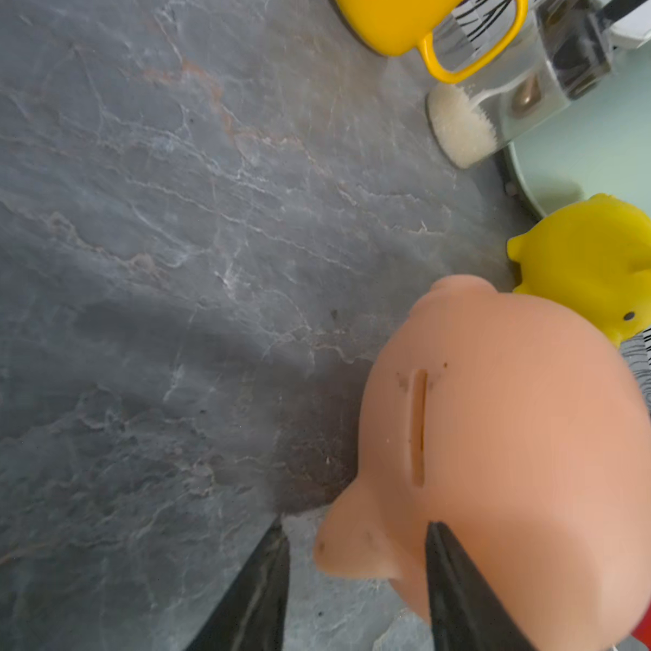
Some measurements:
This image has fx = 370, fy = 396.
Input: Should you shift left or right to be lined up with the yellow piggy bank located at <593, 259>? Return JSON.
Output: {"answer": "right"}
Input: Should you shift left or right to be lined up with the pink piggy bank located at <509, 439>? Return JSON.
Output: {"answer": "right"}
Input: Along the approach direction, how far is the yellow piggy bank located at <593, 259> past the fingertips, in cm? Return JSON.
Output: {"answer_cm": 20.1}
Input: Say the depth of the pink piggy bank located at <509, 439>. In cm, please. Return JSON.
Output: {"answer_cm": 9.9}
Input: How far is the yellow piggy bank located at <593, 259> from the tool's pointing line, up or down, in the wrist camera image, in cm? Return JSON. Positive means down.
Output: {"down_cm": -0.9}
